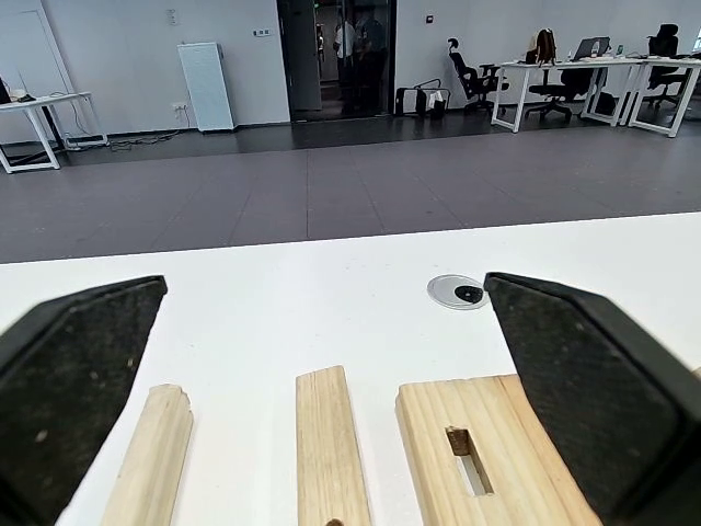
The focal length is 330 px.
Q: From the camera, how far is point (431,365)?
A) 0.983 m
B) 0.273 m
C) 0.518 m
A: B)
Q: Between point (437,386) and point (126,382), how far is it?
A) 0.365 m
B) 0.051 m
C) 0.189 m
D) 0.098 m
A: C)
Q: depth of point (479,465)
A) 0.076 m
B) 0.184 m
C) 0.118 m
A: B)
